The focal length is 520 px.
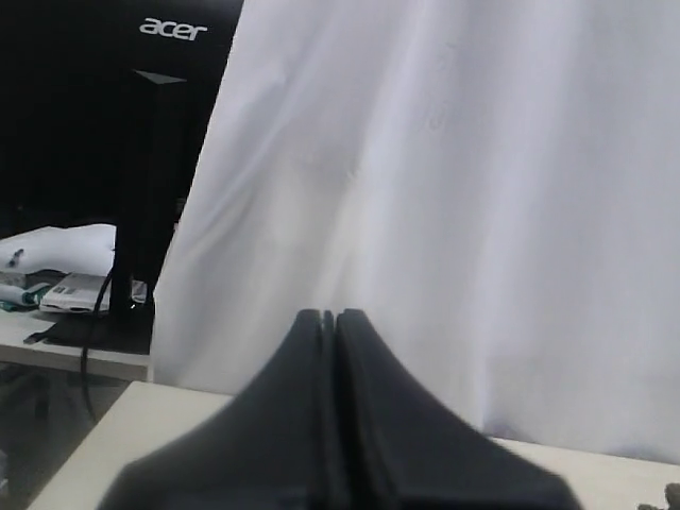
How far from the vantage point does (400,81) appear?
1.969 feet

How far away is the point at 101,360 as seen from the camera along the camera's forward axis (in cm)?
74.3

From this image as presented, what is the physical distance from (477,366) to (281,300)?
0.900ft

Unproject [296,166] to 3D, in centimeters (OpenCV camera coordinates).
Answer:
(-5.1, -8.0, 63.4)

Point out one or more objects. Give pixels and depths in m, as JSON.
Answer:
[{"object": "black Acer monitor", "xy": [160, 128], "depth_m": 0.760}]

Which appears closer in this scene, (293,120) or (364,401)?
(364,401)

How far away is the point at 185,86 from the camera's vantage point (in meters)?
0.786

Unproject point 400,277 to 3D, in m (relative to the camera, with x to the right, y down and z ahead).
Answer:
(0.078, 0.059, 0.671)

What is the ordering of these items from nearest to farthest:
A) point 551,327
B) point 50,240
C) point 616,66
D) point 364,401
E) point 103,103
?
1. point 364,401
2. point 616,66
3. point 551,327
4. point 103,103
5. point 50,240

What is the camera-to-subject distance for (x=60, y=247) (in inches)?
40.09

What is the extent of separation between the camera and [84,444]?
1.859 ft

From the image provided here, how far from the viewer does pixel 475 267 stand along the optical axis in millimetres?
664

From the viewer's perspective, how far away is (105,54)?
85.4cm

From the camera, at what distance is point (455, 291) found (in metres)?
0.674

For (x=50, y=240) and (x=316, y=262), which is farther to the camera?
(x=50, y=240)

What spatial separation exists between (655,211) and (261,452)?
709 millimetres

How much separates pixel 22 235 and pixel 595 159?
994mm

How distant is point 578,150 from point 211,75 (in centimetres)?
56.1
